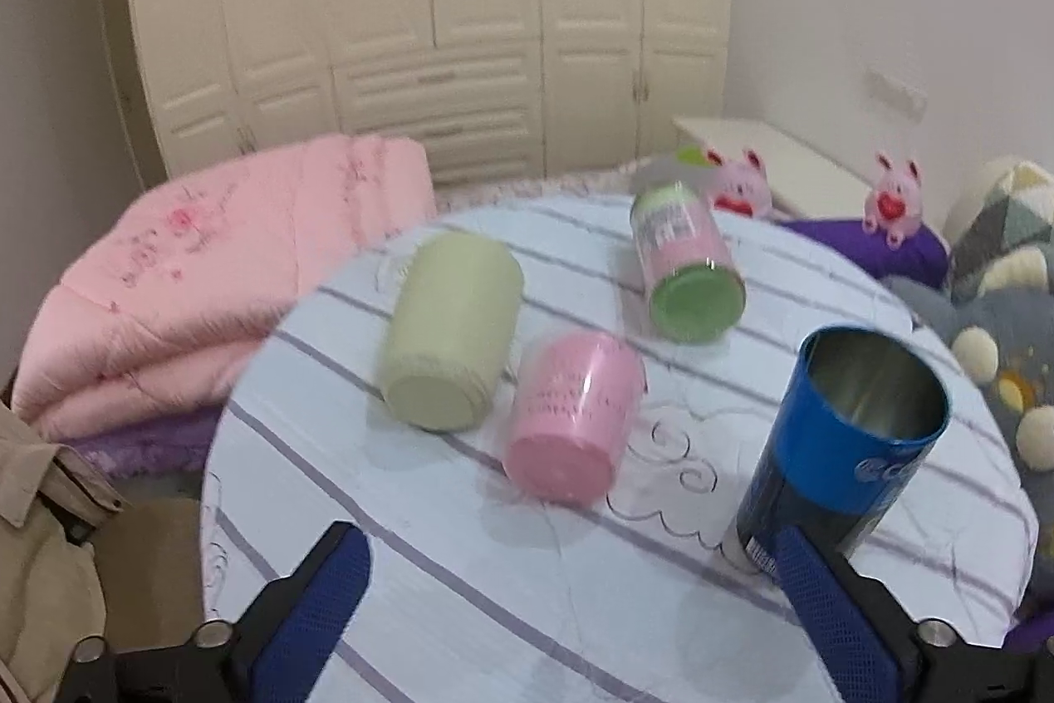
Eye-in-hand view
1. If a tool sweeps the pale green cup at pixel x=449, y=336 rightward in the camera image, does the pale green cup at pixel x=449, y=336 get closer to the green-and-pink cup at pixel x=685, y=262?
yes
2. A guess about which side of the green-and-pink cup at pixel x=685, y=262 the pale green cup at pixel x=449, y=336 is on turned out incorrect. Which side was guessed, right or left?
right
